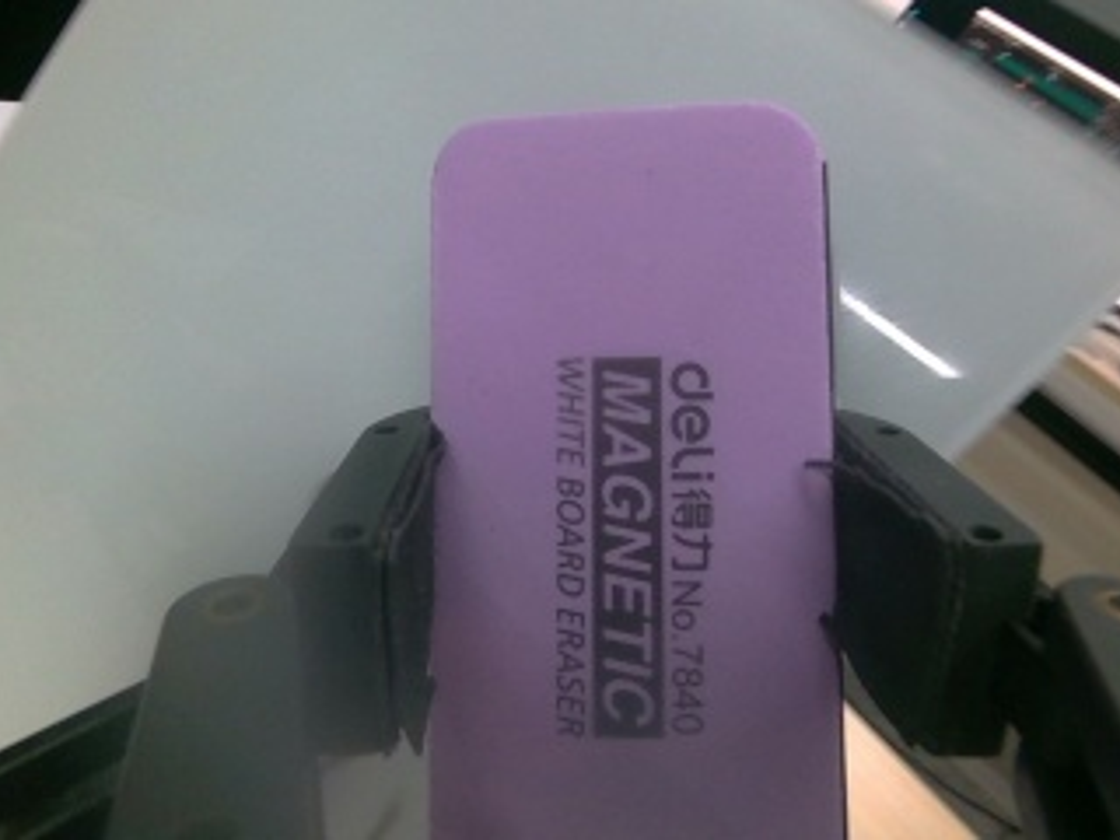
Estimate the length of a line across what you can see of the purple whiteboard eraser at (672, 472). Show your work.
Actual size ≈ 4.0 cm
Edges: (442, 472), (813, 472)
Size in pixels = 813 − 442 = 371 px
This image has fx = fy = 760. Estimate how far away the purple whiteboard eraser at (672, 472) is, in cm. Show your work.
Distance from the camera = focal length × actual size / size in pixels = 760 × 4.0 / 371 = 8.2 cm
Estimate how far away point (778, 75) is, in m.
0.122
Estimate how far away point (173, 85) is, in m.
0.177
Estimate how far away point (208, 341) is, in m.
0.164
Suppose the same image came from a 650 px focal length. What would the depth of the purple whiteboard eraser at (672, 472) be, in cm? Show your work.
Distance from the camera = focal length × actual size / size in pixels = 650 × 4.0 / 371 = 7.0 cm
